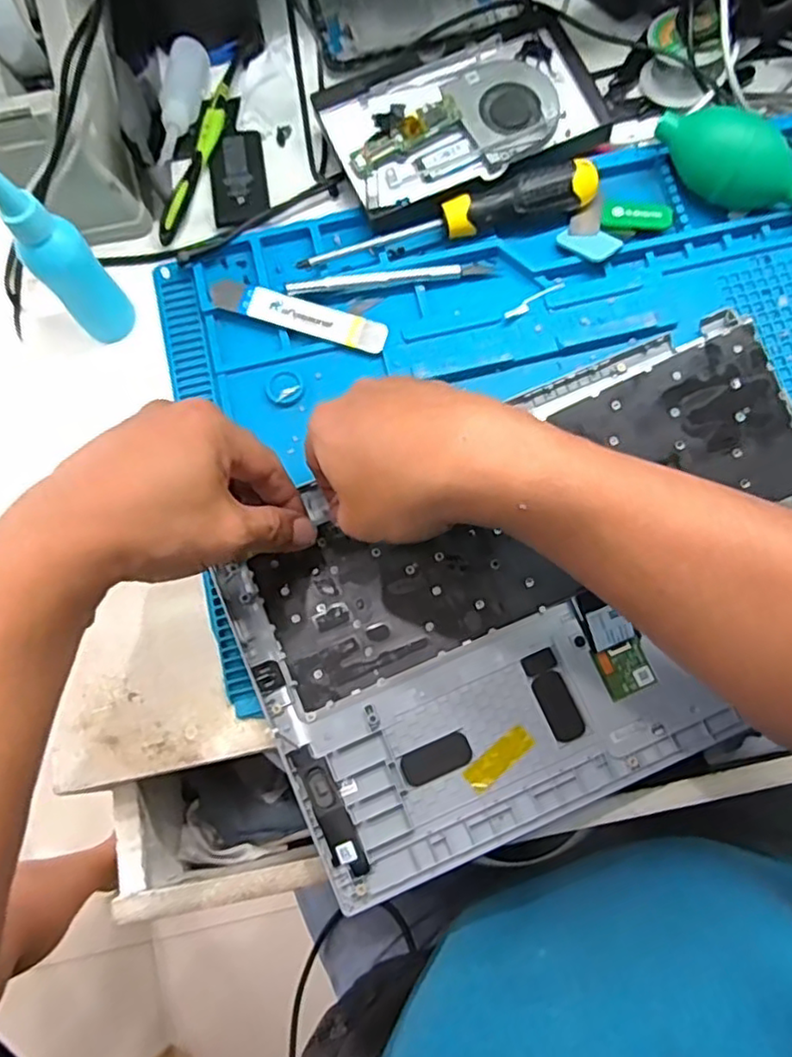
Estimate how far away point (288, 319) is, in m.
0.424
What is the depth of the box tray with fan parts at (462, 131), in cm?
45.1
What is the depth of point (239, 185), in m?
0.452
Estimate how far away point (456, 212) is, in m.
0.418
